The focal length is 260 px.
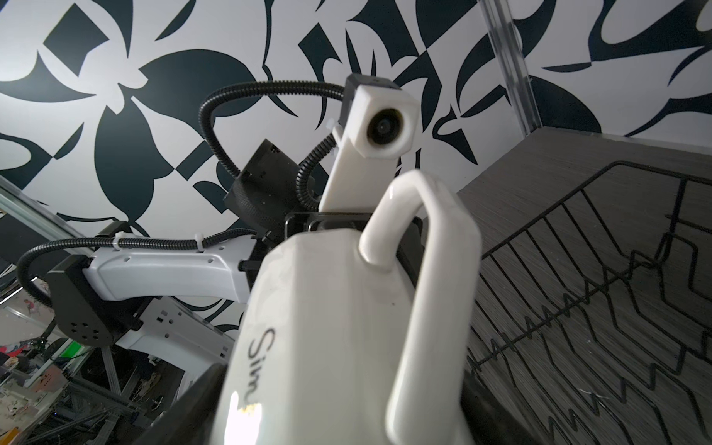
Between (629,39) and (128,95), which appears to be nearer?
(629,39)

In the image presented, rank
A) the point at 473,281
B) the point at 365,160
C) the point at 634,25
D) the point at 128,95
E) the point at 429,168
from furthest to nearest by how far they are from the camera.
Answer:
1. the point at 429,168
2. the point at 128,95
3. the point at 634,25
4. the point at 365,160
5. the point at 473,281

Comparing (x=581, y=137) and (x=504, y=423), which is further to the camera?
(x=581, y=137)

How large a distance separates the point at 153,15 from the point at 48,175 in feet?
1.27

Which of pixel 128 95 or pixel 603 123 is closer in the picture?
pixel 128 95

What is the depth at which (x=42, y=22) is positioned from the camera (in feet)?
1.38

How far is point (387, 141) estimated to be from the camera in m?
0.15

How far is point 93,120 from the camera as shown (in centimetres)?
48.7

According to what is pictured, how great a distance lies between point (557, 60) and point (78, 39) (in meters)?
0.91

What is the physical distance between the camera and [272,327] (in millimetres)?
74

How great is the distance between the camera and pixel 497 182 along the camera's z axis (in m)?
0.61

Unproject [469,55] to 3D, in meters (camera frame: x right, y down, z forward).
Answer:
(0.254, -0.354, 0.620)

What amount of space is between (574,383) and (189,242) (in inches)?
18.25

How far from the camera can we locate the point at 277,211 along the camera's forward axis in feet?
0.69

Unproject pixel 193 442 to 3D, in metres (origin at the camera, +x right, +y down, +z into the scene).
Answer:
(-0.046, 0.058, 0.068)

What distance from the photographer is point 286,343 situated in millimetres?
67

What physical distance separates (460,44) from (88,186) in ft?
2.87

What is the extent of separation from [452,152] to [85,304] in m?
0.76

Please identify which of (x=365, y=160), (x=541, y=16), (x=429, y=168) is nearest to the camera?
(x=365, y=160)

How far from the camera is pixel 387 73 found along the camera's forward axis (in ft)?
1.95

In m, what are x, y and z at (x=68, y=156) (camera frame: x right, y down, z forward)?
(-0.602, -0.131, 0.498)

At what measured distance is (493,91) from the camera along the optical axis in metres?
0.67

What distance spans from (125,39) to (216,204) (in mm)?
329
